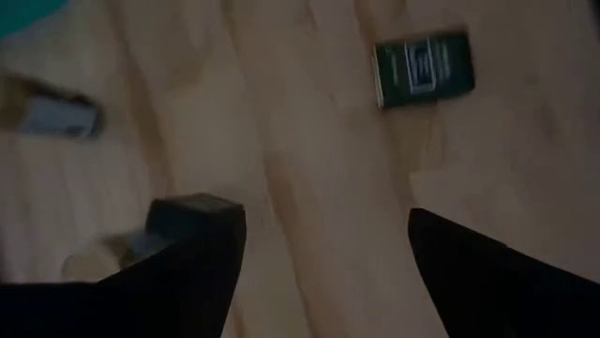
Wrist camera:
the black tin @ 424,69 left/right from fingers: 9.8 centimetres right.
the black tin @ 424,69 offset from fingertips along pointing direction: 18.8 centimetres.
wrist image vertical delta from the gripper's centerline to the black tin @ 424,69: 4.9 centimetres up.
